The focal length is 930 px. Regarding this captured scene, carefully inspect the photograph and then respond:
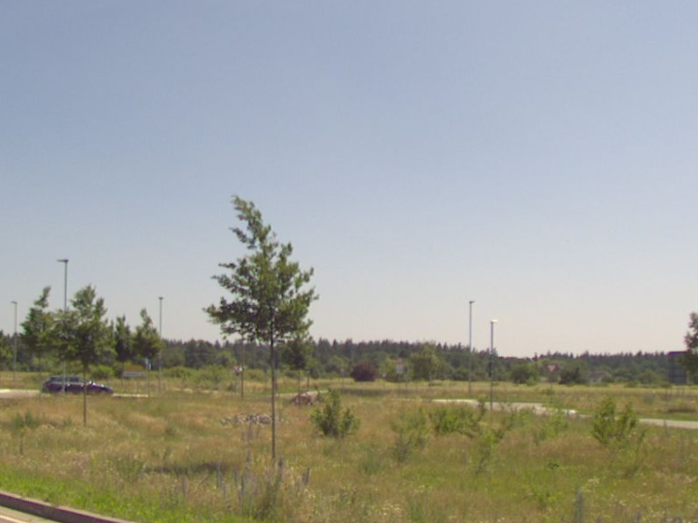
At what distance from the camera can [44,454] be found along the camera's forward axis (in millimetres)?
19253

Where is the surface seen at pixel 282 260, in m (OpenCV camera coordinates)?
(-1.44, -0.01, 19.44)

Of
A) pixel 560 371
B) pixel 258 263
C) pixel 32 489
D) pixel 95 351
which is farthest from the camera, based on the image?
pixel 560 371

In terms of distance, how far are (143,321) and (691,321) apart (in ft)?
109

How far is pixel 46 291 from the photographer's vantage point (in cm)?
4079

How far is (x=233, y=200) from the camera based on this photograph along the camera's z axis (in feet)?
64.6

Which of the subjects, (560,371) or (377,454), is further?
(560,371)

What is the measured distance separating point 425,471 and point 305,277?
4.63m

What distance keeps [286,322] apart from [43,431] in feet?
37.6

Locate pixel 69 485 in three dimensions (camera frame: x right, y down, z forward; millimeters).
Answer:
(-4372, 3378, 13950)

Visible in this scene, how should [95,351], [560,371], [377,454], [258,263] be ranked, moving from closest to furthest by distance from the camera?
1. [258,263]
2. [377,454]
3. [95,351]
4. [560,371]

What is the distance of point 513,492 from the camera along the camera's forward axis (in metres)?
16.6

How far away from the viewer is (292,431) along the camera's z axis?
30123mm

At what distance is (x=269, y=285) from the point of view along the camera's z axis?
62.0 ft

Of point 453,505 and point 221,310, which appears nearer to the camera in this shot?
point 453,505

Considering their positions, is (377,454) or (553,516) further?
(377,454)

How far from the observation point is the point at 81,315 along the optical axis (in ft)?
96.2

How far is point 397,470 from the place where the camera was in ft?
63.9

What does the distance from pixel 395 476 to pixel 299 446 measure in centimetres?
704

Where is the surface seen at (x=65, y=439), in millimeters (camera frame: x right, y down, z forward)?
(-8194, 4956, 25861)

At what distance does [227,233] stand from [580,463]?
8845 millimetres

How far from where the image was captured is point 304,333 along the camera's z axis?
19.2m

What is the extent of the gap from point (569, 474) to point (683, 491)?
2974 mm
